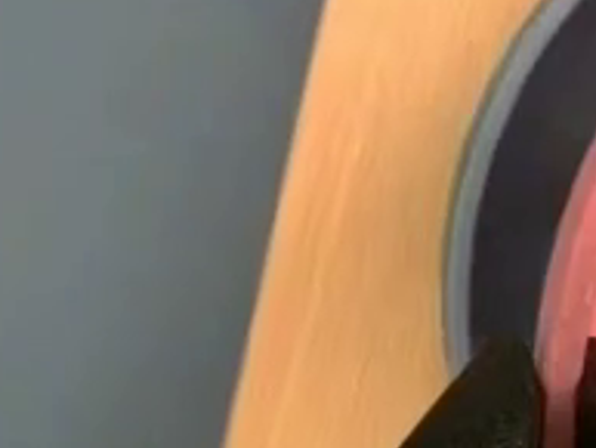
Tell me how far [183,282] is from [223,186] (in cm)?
2.6

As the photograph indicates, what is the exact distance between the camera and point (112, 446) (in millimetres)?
261

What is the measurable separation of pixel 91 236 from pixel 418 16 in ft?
0.329

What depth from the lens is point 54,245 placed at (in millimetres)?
254

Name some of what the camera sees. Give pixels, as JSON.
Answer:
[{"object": "blue bowl", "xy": [538, 152]}]

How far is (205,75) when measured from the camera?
0.822 ft

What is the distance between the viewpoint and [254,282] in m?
0.256

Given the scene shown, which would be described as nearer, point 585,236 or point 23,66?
point 585,236

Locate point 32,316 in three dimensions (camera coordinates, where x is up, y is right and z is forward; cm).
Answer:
(-2.2, -6.3, 25.6)

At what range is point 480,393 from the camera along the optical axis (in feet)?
0.289

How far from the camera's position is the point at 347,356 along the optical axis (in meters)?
0.214

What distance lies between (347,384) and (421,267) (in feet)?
0.097

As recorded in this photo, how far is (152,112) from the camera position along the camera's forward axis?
0.251 metres

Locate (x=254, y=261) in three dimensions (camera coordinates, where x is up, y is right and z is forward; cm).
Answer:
(-0.9, -1.0, 25.6)

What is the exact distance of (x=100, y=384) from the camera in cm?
25.9
